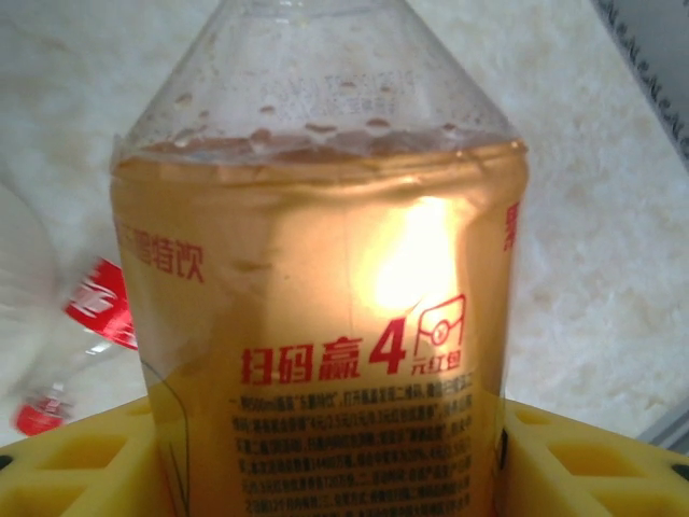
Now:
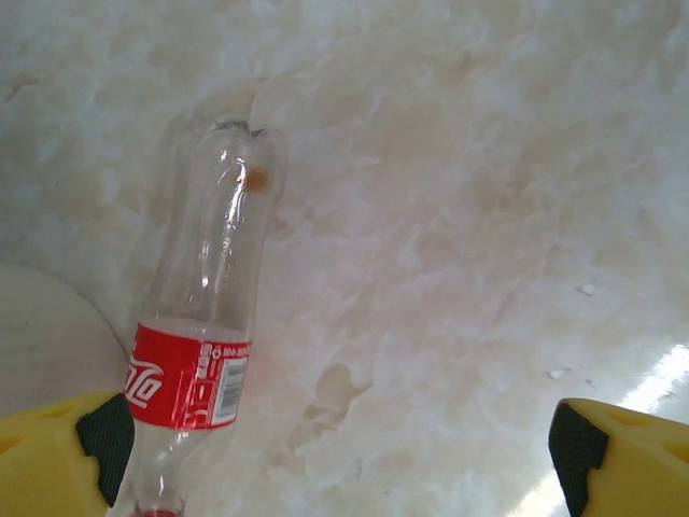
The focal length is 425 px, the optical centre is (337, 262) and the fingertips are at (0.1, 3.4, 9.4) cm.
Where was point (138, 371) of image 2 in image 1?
[93, 290]
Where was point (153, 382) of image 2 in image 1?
[105, 302]
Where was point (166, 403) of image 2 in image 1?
[110, 319]
